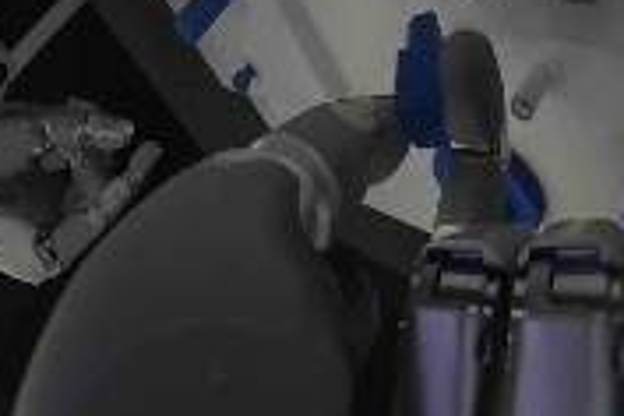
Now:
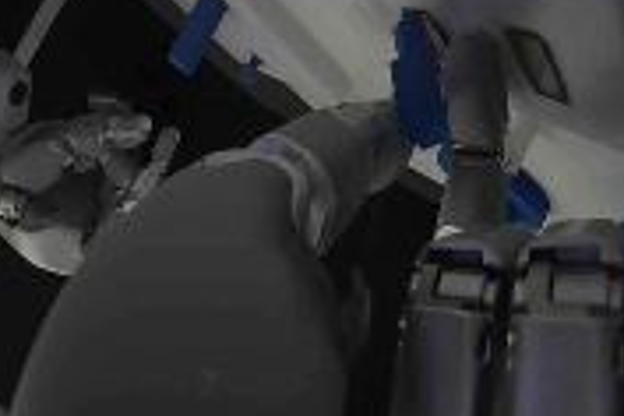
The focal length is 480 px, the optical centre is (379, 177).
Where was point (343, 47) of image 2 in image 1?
[351, 33]
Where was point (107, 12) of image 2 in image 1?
[78, 73]
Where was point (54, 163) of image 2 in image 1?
[23, 149]
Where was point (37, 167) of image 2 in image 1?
[4, 148]
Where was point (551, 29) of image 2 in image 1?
out of view
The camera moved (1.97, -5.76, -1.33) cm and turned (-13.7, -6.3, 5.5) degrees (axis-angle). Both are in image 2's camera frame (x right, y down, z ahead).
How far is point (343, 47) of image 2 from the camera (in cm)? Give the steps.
Same point in image 1: (351, 33)
Lens distortion: too large to triangulate
Depth by eye ≈ 22.2 cm
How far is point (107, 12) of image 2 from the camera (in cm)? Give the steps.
Same point in image 1: (78, 73)
Lens distortion: too large to triangulate
Depth by eye ≈ 102.3 cm
